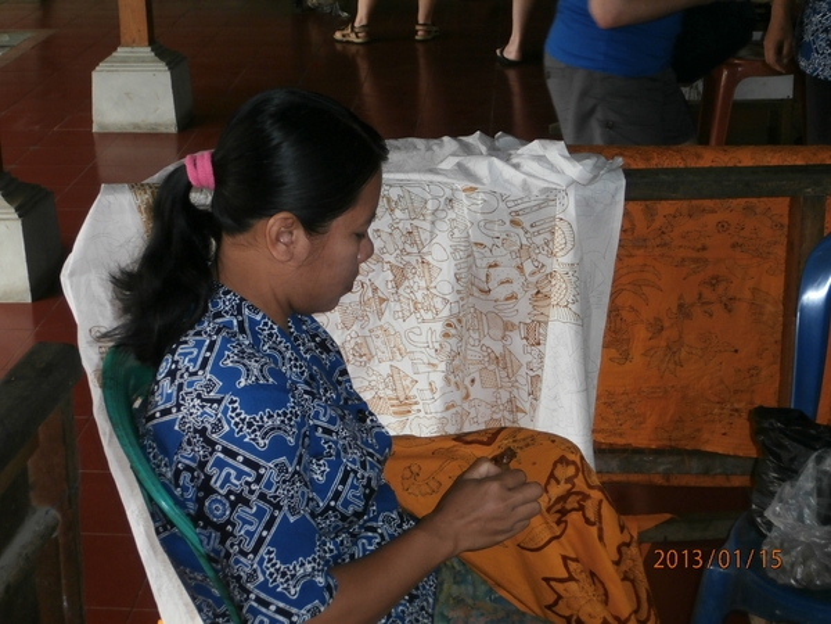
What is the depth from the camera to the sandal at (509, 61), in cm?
804.4
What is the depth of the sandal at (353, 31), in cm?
868.0
